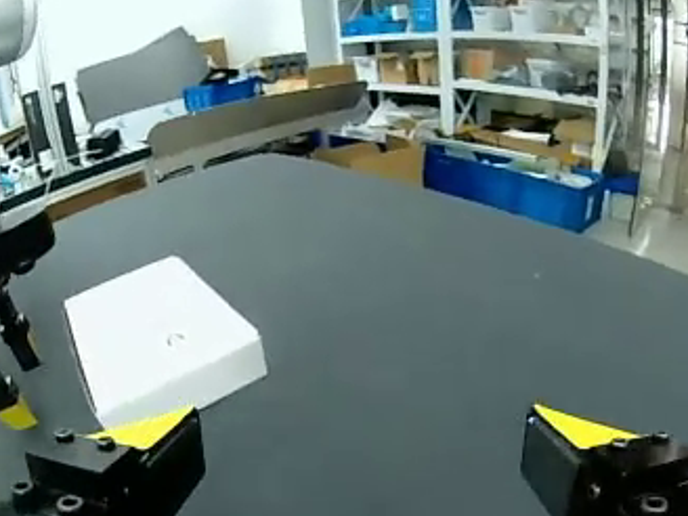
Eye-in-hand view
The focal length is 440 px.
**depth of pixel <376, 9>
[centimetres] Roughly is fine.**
345 centimetres.

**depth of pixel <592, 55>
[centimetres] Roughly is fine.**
226 centimetres.

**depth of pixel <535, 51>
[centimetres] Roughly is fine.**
254 centimetres.

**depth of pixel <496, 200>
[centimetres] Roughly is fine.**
249 centimetres.

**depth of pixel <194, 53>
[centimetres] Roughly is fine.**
298 centimetres.

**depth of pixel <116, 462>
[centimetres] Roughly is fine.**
7 centimetres.

